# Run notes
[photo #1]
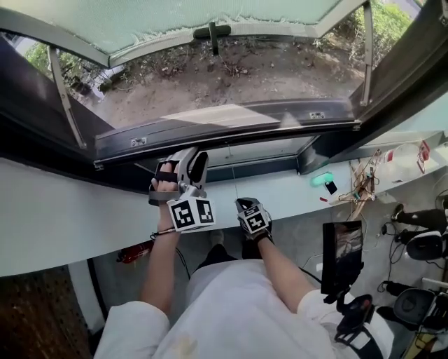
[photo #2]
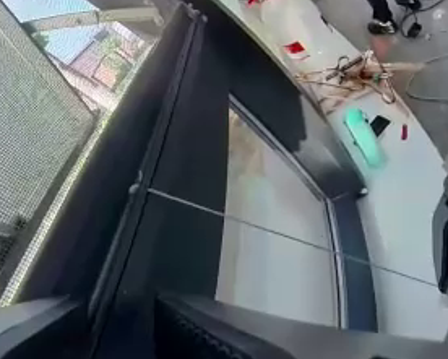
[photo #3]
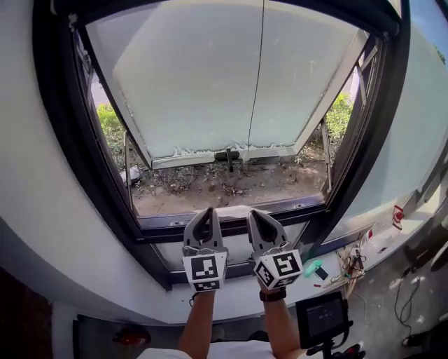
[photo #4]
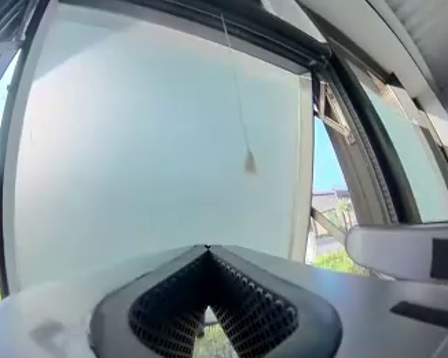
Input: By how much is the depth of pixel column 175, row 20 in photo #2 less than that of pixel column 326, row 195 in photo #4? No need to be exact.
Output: 32 centimetres
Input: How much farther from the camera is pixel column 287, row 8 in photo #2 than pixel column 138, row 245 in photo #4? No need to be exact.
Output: 60 centimetres
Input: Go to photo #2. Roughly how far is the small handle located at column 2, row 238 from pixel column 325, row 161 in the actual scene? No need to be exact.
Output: 79 centimetres
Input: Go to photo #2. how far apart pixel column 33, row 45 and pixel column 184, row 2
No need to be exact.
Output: 35 centimetres
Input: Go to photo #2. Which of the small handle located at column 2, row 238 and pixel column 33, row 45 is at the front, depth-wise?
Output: the small handle located at column 2, row 238
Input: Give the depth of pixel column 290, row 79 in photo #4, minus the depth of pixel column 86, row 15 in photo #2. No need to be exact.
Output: 26 centimetres
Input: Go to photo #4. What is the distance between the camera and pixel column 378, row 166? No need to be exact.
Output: 47 centimetres
